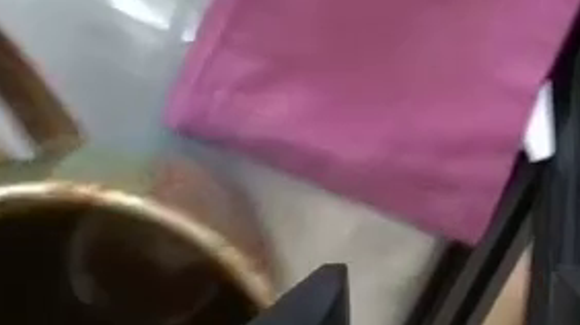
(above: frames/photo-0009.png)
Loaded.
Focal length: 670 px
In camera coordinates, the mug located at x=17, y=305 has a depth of 237 millimeters.
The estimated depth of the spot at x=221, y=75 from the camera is 248 millimeters.
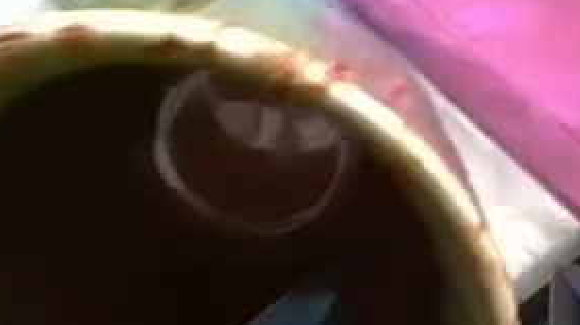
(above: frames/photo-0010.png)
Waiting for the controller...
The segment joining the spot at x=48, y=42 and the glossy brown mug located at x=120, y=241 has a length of 107 millimeters.
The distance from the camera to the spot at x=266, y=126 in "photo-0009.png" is 251 millimeters.
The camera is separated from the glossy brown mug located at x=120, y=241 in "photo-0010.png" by 186 millimeters.
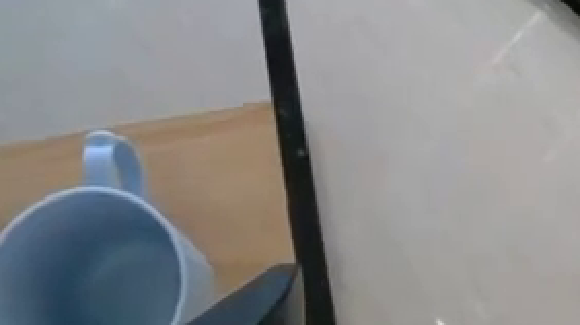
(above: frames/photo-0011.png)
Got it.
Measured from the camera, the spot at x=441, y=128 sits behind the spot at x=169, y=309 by 71 millimeters.
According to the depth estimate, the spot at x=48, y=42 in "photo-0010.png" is 86 millimeters from the camera.
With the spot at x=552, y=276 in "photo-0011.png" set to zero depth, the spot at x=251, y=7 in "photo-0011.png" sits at 78 millimeters.
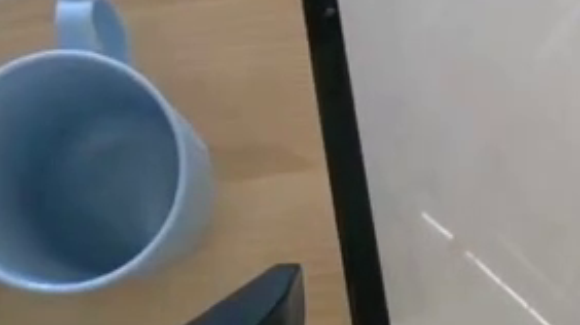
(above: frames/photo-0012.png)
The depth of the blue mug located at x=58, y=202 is 334 millimeters.
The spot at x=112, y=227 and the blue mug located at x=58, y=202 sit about 27 millimeters from each other.
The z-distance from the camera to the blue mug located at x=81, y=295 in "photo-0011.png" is 382 millimeters.
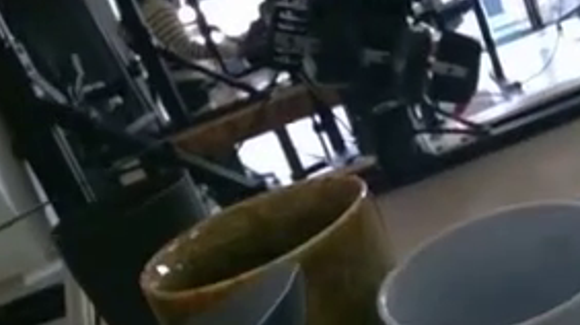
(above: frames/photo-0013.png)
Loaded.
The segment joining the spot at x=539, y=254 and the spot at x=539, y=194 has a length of 374 millimeters.
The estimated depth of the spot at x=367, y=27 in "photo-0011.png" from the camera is 488 millimeters.
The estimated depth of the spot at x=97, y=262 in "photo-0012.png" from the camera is 338 millimeters.
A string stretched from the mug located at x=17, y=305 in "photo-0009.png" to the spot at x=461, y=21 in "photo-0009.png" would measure 182 millimeters.
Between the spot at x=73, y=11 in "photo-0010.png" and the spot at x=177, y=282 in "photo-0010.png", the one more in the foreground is the spot at x=73, y=11 in "photo-0010.png".
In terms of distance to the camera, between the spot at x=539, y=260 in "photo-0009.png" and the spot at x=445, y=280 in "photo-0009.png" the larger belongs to the spot at x=445, y=280 in "photo-0009.png".
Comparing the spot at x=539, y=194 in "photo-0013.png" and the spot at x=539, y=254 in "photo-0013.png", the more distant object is the spot at x=539, y=194 in "photo-0013.png".
